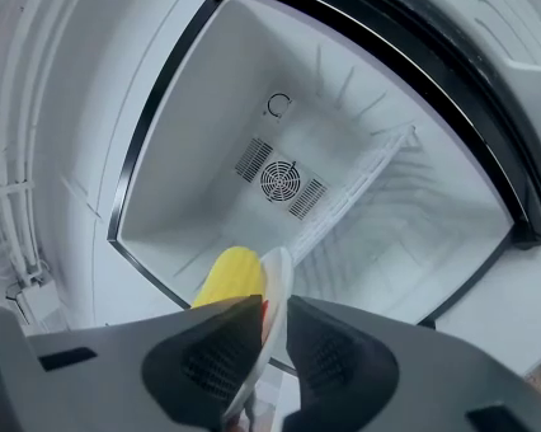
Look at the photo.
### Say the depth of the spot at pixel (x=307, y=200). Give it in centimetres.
39.5 centimetres

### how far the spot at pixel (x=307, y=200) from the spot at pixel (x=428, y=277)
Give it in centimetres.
25.8 centimetres

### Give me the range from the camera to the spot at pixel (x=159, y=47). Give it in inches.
28.4 inches

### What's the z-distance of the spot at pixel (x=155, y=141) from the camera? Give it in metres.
0.205 metres

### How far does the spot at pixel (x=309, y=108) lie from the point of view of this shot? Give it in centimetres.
33.3 centimetres

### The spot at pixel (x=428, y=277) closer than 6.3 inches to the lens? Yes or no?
no

